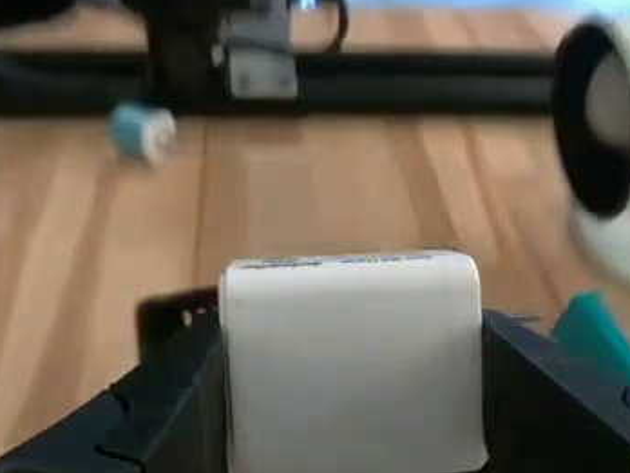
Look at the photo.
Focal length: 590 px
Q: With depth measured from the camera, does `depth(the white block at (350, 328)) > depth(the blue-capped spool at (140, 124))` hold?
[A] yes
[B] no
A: [B]
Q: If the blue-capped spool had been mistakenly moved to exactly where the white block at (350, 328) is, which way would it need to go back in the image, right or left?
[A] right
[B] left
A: [B]
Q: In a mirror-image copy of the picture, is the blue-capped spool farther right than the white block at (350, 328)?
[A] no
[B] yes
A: [B]
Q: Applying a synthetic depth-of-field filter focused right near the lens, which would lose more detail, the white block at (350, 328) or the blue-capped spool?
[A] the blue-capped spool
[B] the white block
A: [A]
